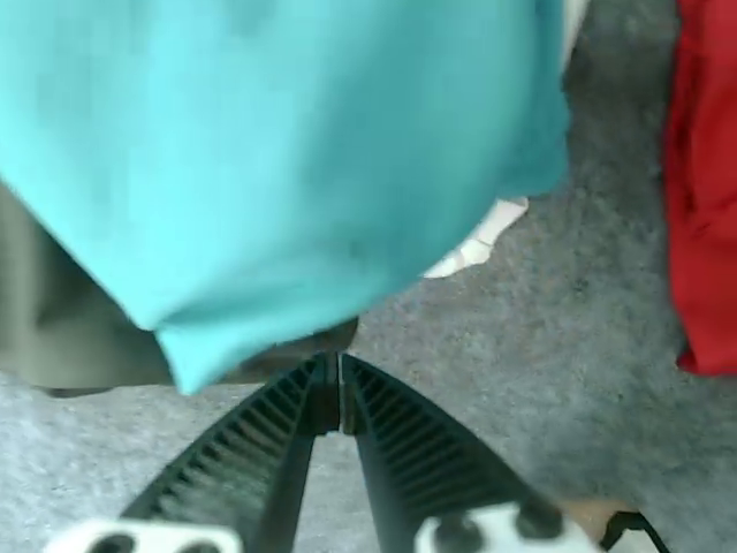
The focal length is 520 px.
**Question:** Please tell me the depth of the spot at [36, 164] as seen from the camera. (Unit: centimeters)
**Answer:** 12.2 centimeters

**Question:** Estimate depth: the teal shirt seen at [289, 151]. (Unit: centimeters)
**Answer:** 12.1 centimeters

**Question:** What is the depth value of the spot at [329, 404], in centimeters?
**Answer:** 12.1 centimeters

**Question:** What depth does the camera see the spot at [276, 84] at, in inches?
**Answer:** 4.6 inches

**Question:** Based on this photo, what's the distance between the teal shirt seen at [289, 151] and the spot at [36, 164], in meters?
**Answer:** 0.060 meters

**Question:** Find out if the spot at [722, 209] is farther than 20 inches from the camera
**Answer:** no

